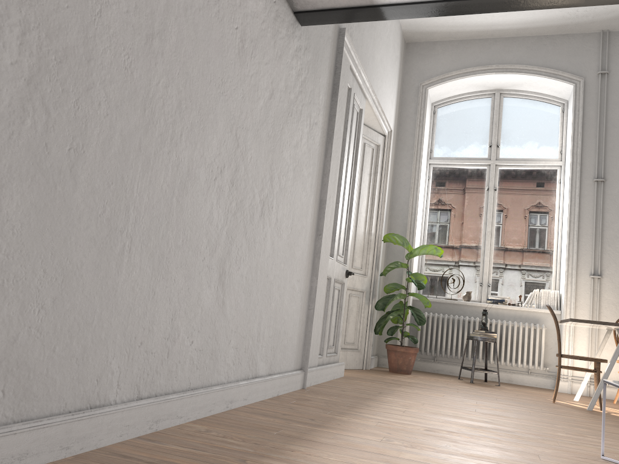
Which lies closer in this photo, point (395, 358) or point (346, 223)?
point (346, 223)

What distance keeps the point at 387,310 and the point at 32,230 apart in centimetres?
570

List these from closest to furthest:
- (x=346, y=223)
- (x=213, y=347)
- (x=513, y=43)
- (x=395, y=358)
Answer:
(x=213, y=347)
(x=346, y=223)
(x=395, y=358)
(x=513, y=43)

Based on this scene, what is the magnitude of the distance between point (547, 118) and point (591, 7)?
57.1 inches

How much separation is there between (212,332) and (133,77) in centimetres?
130

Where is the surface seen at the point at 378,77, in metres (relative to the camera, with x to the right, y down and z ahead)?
(0.76, -1.77, 5.95)

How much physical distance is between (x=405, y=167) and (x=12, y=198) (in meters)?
6.08

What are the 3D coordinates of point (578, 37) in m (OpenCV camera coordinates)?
(3.39, -2.51, 6.76)

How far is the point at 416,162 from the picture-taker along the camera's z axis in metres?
7.12

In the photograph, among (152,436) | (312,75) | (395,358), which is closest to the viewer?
(152,436)

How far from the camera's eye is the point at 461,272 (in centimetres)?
697

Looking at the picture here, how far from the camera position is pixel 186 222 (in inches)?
94.9

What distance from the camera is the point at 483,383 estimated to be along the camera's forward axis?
610 cm

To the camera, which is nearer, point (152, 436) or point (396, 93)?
point (152, 436)

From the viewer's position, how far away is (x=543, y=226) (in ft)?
22.9

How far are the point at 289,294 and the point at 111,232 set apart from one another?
1.91 metres

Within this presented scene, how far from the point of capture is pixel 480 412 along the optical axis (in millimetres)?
3820

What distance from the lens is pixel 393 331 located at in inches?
246

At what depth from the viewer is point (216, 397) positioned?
8.94 ft

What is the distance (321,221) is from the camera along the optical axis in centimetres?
422

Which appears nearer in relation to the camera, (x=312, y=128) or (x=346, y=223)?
(x=312, y=128)

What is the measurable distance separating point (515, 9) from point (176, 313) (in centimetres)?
257

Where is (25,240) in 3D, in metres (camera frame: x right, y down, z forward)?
(-0.84, 0.01, 1.58)
